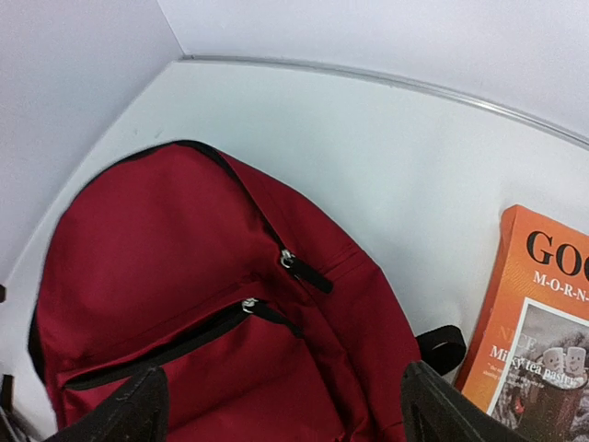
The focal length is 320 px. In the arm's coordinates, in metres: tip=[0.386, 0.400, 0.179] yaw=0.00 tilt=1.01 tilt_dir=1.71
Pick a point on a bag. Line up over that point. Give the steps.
Bag: at (184, 304)
Spot straight below the gripper: (331, 385)
Error right in the picture ≈ -0.135 m
Error up in the picture ≈ 0.073 m
Picture right, in the arm's axes = (cos(yaw), sin(yaw)) = (cos(0.00), sin(0.00)) = (1.000, 0.000)
Picture up, in the arm's axes = (-sin(yaw), cos(yaw)) = (0.000, 1.000)
Move = error right × picture right + error up × picture up = -0.135 × (1.000, 0.000) + 0.073 × (0.000, 1.000) = (-0.135, 0.073) m
Target = tip + move = (0.386, 0.400) + (-0.135, 0.073) = (0.251, 0.473) m
Length of the move = √((-0.135)² + 0.073²) = 0.153 m
Lined up already (within 0.02 m)? 0.153 ≥ 0.02, so no
